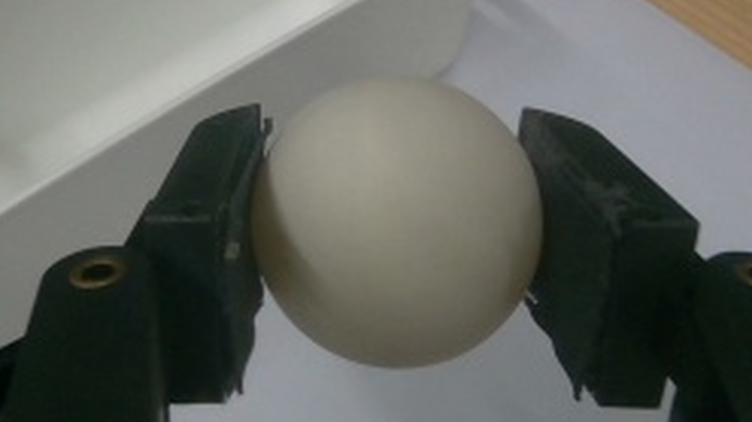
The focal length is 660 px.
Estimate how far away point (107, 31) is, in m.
0.288
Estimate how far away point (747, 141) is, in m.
0.295
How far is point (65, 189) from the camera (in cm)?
19.6
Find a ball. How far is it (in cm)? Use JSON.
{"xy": [395, 226], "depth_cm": 7.9}
